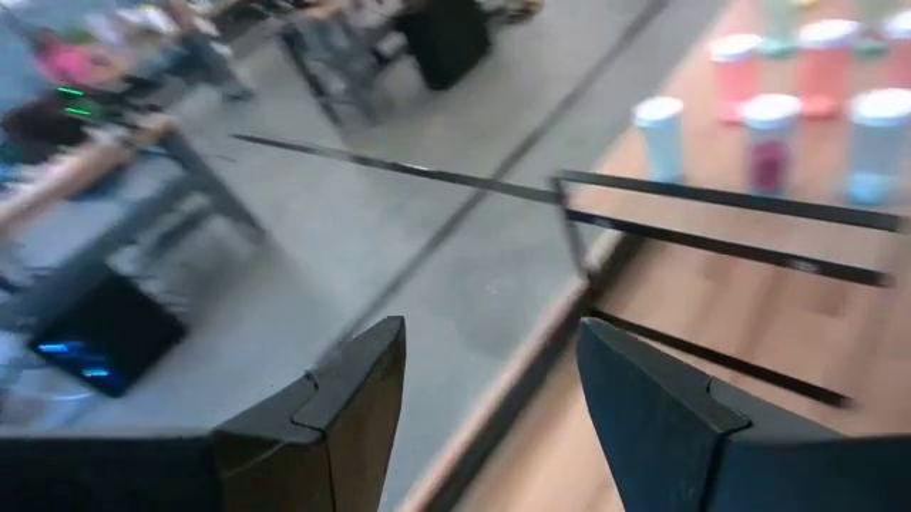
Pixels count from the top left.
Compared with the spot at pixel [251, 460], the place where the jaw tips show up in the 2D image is higher.
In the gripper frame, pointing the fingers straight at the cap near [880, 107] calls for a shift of 21 centimeters to the right and 5 centimeters up.
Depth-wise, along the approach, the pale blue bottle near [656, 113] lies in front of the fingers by 22 centimeters.
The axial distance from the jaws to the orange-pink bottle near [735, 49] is 26 centimeters.
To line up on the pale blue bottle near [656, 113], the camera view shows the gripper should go up.
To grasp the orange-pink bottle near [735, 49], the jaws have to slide right.
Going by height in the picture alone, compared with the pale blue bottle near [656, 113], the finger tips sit lower.
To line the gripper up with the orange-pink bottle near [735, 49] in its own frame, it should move 18 centimeters to the right and 9 centimeters up.
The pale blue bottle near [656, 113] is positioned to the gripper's right.
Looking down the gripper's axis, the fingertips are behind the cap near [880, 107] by 15 centimeters.
